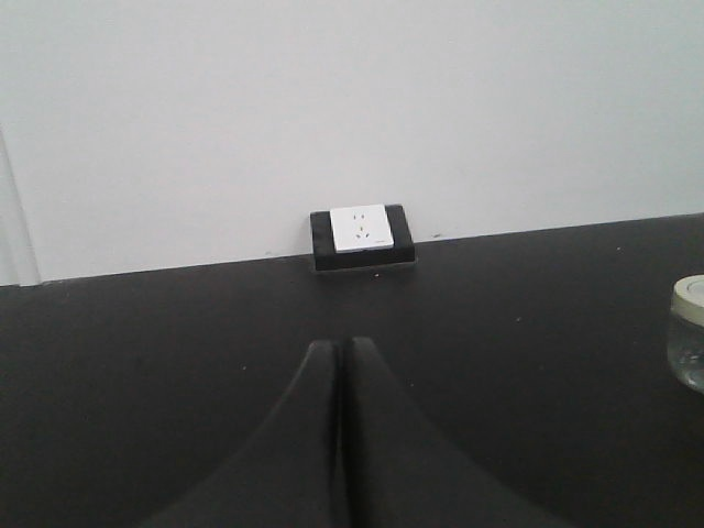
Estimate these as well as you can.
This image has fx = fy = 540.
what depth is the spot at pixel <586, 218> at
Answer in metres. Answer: 0.888 metres
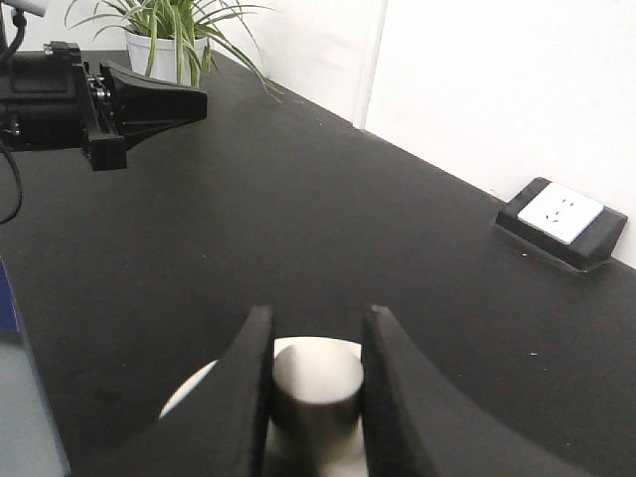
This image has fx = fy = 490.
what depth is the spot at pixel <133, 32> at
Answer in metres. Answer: 1.070 metres
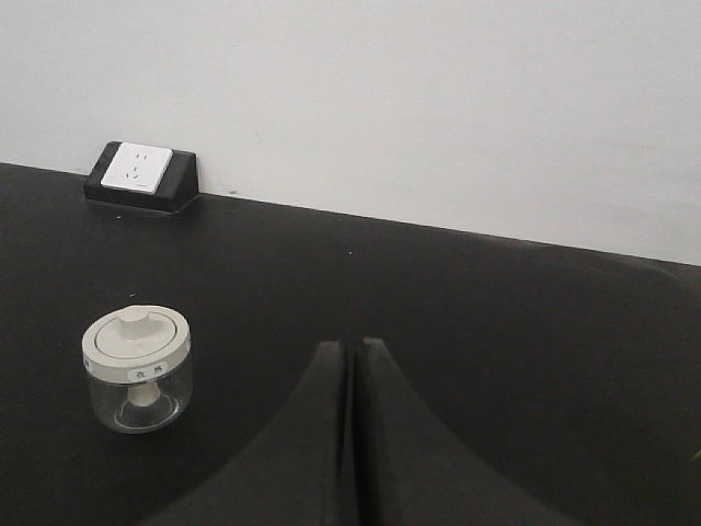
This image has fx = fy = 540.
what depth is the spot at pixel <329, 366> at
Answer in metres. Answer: 0.100 metres
